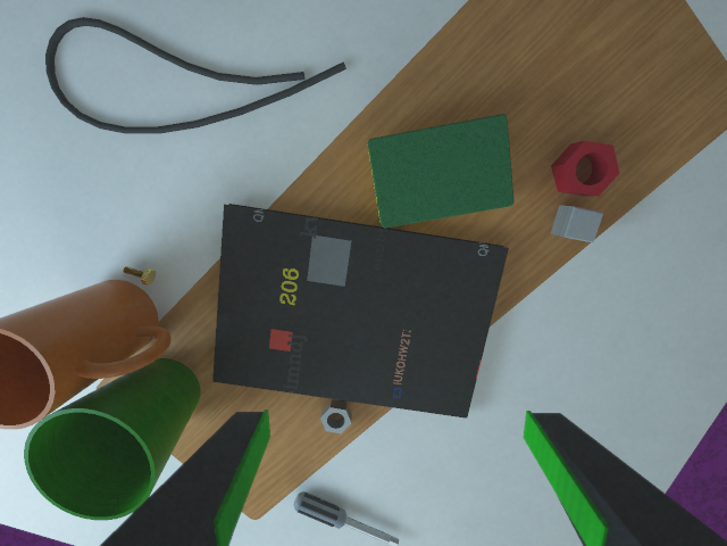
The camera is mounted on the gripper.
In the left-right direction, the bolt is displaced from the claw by 20 centimeters to the left.
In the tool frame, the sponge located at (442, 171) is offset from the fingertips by 5 centimeters to the right, 7 centimeters up and 20 centimeters forward.
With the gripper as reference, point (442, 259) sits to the right.
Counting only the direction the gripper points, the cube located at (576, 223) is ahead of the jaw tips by 21 centimeters.
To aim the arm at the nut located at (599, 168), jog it 18 centimeters to the right and 7 centimeters up.
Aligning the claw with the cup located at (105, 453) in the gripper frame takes 23 centimeters to the left and 16 centimeters down.
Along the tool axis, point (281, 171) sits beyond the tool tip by 24 centimeters.
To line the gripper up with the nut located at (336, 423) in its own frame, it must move 17 centimeters down.
